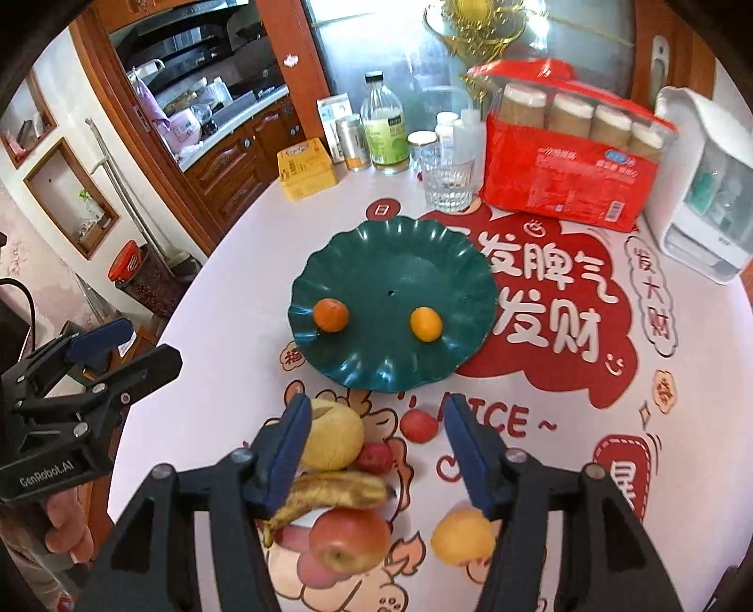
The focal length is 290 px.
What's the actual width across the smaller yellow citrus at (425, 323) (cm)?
About 3 centimetres.
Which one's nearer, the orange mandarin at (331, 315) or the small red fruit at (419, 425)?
The small red fruit.
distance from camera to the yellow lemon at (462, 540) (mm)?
About 169 millimetres.
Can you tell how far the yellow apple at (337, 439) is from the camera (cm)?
About 22 centimetres.
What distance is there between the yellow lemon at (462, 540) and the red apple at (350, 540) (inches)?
About 3 inches.
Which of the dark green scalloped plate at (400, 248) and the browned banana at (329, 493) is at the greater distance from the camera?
The dark green scalloped plate.
